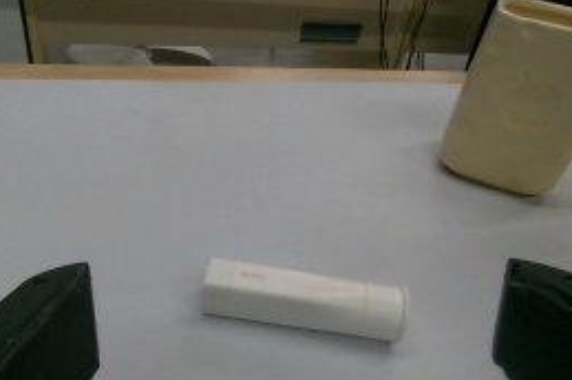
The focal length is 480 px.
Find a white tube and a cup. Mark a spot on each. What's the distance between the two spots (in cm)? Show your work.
White tube: pixel (255, 292), depth ≈ 21.0 cm
Cup: pixel (553, 60), depth ≈ 28.1 cm
Offset across the image ≈ 22.2 cm
Depth offset = 28.1 - 21.0 = 7.1 cm
Straight-line distance = sqrt(offset across the image^2 + depth offset^2) = sqrt(22.2^2 + 7.1^2) = 23.3 cm
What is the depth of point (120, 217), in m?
0.269
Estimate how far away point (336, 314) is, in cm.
20.8
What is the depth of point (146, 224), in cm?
26.7
